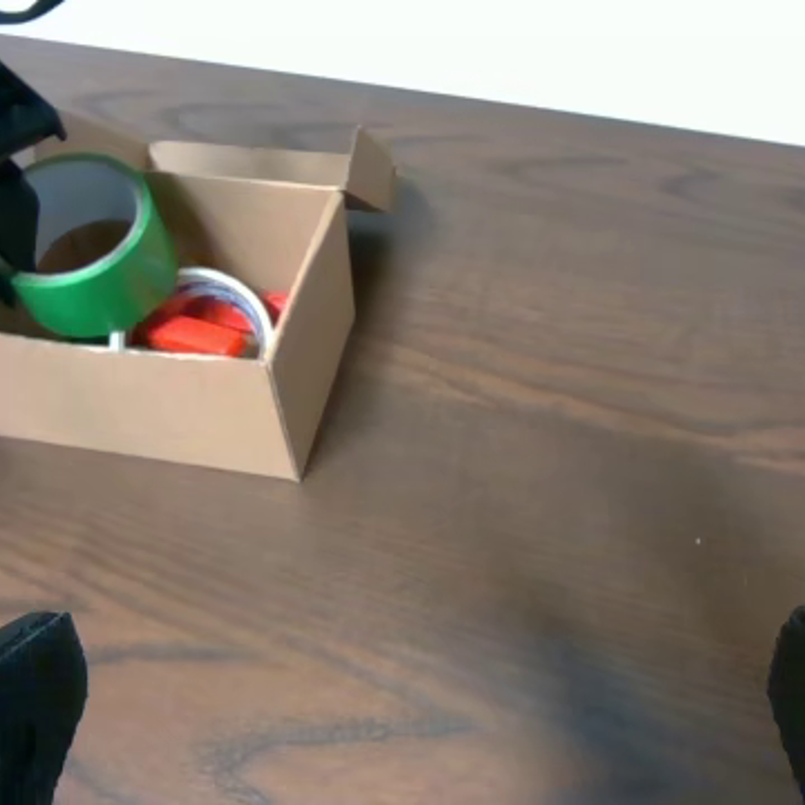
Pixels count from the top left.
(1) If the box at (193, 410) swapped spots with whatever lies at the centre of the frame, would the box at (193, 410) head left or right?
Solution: right
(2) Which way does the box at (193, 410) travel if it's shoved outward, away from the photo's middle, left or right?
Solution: left
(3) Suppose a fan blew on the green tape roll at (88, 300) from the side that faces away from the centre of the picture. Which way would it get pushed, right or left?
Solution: right
